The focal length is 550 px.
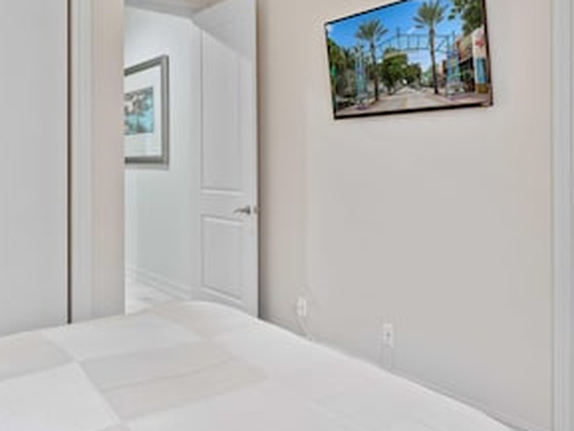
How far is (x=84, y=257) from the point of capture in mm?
2744

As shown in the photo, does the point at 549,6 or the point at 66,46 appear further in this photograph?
the point at 66,46

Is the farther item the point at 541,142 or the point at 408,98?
the point at 408,98

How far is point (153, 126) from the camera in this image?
483cm

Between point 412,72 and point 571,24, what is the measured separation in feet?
2.36

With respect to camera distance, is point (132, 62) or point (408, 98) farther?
point (132, 62)

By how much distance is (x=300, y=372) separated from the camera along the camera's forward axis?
4.80 ft

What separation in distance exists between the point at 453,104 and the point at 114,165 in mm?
1702

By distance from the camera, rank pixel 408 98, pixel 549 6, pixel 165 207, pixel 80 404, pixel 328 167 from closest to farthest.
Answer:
pixel 80 404 → pixel 549 6 → pixel 408 98 → pixel 328 167 → pixel 165 207

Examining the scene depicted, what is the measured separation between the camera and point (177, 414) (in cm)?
123

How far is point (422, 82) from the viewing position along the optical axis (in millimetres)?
2525

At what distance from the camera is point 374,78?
2713mm

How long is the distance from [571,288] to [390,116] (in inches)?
43.2

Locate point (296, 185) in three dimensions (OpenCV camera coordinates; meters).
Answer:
(0.05, -0.19, 3.30)

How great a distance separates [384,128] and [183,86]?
225cm

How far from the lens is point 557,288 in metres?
2.16

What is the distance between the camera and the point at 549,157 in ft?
7.03

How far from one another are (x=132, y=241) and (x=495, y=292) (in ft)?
12.3

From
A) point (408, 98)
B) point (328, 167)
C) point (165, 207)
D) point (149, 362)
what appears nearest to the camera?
point (149, 362)

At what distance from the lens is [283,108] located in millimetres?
3332

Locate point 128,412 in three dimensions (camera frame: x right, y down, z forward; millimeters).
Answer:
(-347, 419, 1236)

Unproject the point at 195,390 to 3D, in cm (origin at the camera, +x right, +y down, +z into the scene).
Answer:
(-22, 41, 136)

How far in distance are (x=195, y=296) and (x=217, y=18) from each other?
197 centimetres
